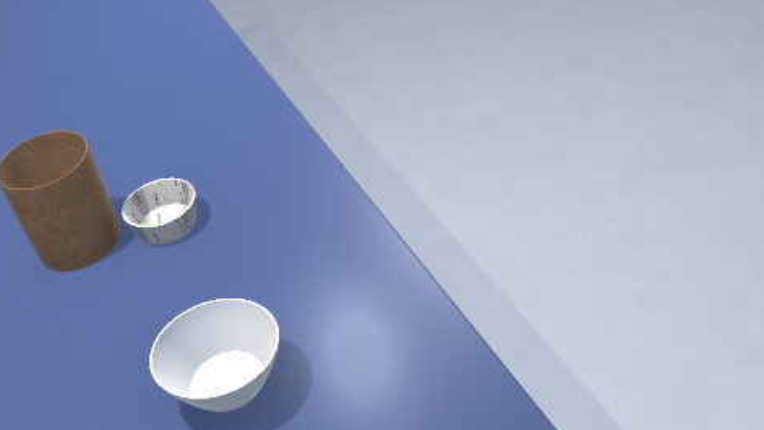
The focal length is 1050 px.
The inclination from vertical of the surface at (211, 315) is 23°.
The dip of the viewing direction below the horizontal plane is 40°.
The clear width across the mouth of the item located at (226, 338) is 0.085 m.
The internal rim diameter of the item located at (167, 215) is 0.057 m.
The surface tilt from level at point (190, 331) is 64°.
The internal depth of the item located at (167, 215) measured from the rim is 0.021 m.
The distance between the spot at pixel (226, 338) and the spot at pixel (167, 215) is 0.172 m.
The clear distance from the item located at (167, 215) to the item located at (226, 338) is 0.119 m.
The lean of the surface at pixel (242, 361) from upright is 88°.
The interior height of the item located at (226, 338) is 0.033 m.
